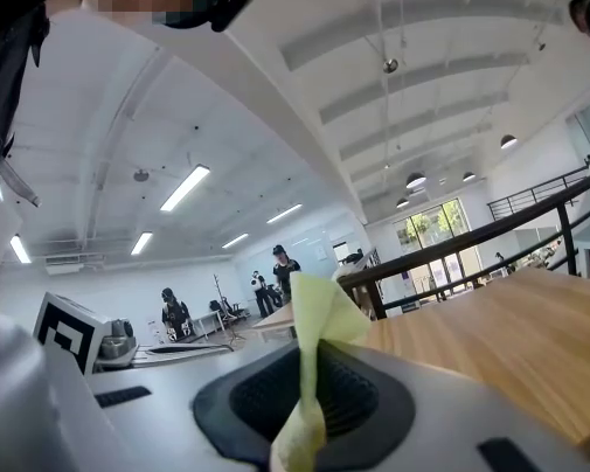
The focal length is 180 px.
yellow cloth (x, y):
(316, 311)
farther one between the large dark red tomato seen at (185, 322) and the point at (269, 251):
no large dark red tomato visible
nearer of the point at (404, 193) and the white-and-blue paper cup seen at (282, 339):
white-and-blue paper cup not visible
